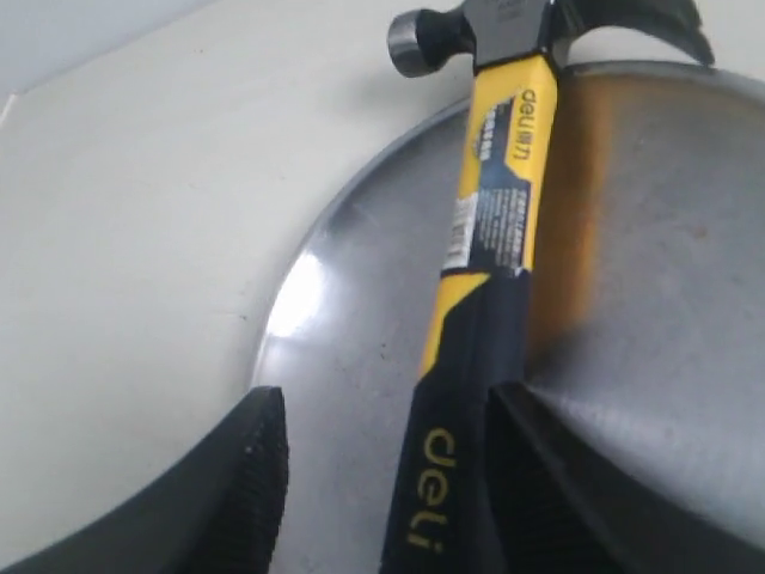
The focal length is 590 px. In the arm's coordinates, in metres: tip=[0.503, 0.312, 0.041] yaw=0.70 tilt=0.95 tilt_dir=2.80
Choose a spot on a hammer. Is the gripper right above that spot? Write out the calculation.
Hammer: at (442, 531)
Where the gripper would land: (448, 444)
Gap right in the image ≈ -0.003 m
Gap up in the image ≈ -0.019 m
Image right, in the arm's axes = (cos(yaw), sin(yaw)) = (cos(0.70), sin(0.70)) = (0.765, 0.644)
Image up, in the arm's axes = (-sin(yaw), cos(yaw)) = (-0.644, 0.765)
Move = gap right · image right + gap up · image up = -0.003 · (0.765, 0.644) + (-0.019) · (-0.644, 0.765) = (0.010, -0.016) m
New position = tip + move = (0.503, 0.312) + (0.010, -0.016) = (0.513, 0.296) m
Distance to move = √(0.010² + (-0.016)²) = 0.019 m
Lined up (within 0.02 m)? 0.019 < 0.02, so yes
